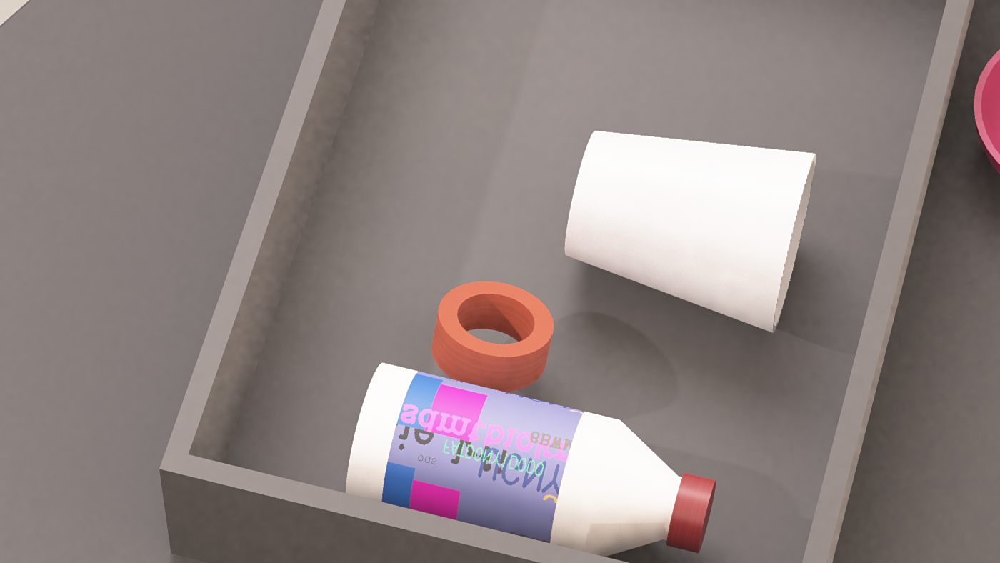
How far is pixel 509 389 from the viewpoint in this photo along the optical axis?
1638 mm

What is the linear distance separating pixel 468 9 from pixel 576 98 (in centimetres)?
6.5

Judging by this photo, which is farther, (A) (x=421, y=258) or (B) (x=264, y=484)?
(A) (x=421, y=258)

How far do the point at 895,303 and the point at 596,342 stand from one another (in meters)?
0.13

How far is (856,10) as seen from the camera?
1.77 meters

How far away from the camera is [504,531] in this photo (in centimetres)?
160.6

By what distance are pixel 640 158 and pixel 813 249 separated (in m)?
0.10

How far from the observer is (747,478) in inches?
65.18

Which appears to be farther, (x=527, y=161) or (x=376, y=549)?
(x=527, y=161)

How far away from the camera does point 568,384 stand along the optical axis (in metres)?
1.68

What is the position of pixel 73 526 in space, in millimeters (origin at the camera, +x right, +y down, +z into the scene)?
(-174, 100, 1645)

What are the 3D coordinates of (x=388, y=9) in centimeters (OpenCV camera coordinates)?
(-4.9, -11.9, 176.9)

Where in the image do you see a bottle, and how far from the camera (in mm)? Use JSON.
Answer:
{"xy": [519, 466], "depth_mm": 1594}

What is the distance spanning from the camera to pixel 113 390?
5.501ft

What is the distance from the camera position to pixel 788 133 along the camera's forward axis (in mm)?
1739

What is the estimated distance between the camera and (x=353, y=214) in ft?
5.63

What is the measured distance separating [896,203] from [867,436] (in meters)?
0.10
